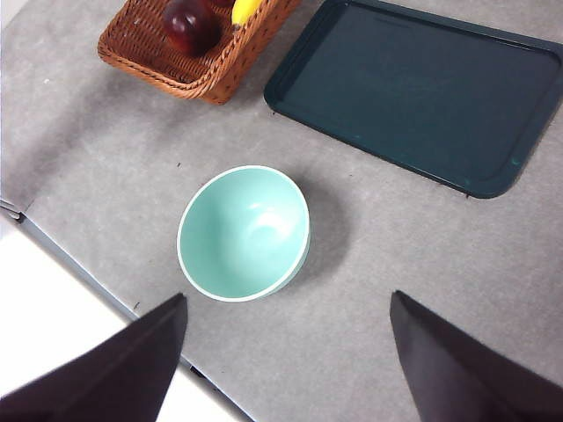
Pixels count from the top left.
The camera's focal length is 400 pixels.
The along-axis distance from the fingertips to the teal bowl at pixel (244, 232) works out to 9.8 inches.
